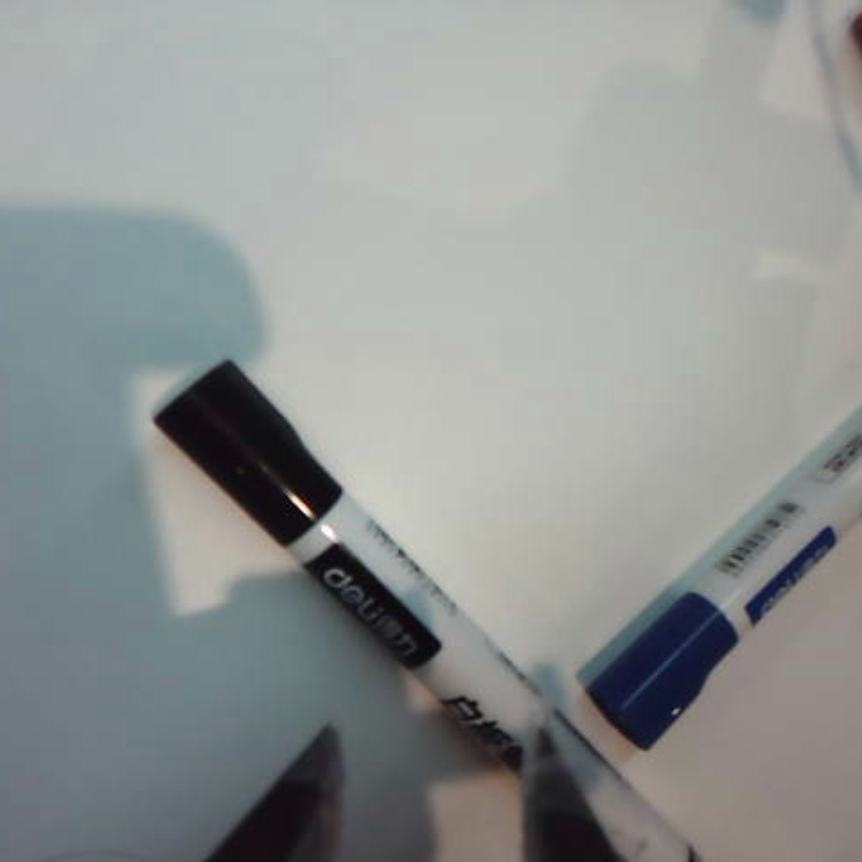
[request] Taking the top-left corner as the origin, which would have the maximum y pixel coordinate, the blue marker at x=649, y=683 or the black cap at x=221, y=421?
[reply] the blue marker
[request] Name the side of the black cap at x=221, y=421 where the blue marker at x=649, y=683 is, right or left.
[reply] right
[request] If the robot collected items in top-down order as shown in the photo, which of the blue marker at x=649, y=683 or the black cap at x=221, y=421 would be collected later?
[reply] the blue marker
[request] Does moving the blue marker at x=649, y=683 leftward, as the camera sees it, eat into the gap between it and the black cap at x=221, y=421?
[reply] yes
